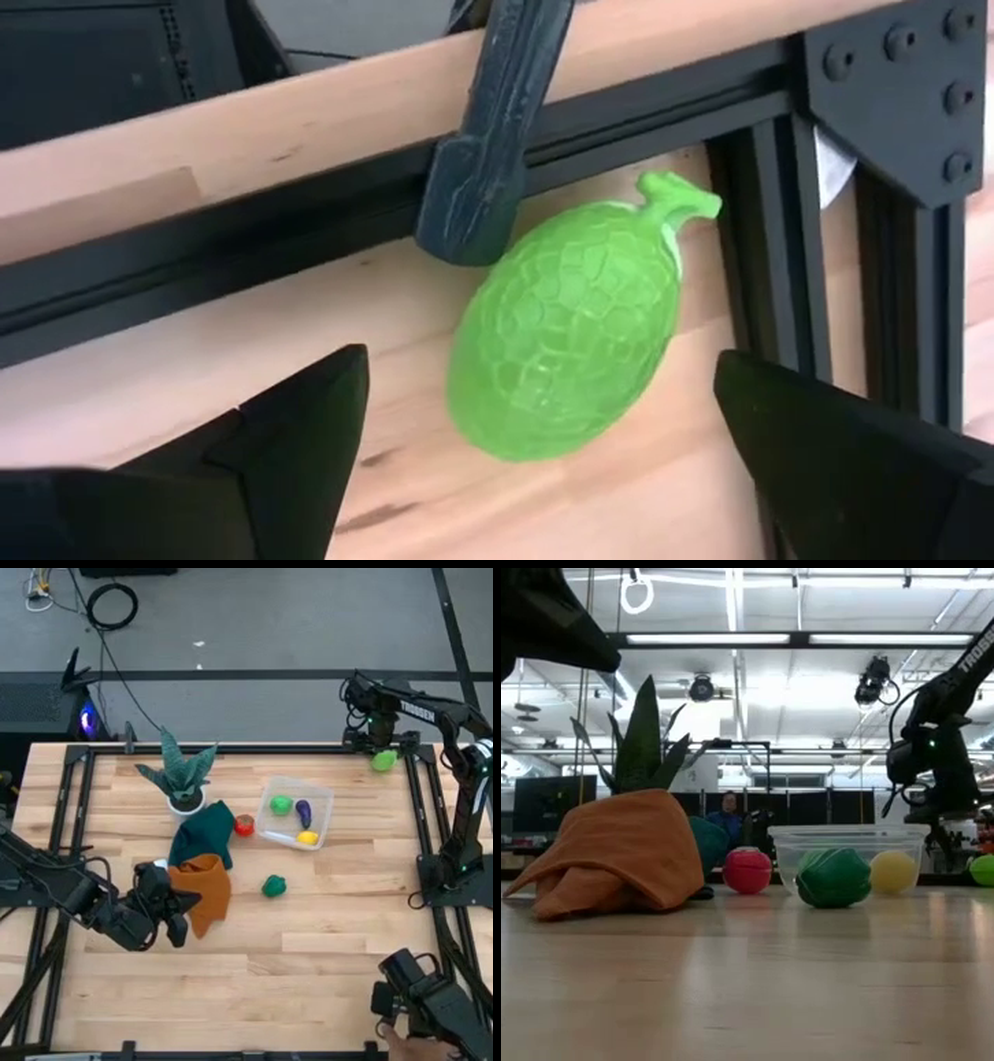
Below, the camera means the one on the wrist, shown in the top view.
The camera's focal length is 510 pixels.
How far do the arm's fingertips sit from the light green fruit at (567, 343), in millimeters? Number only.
12

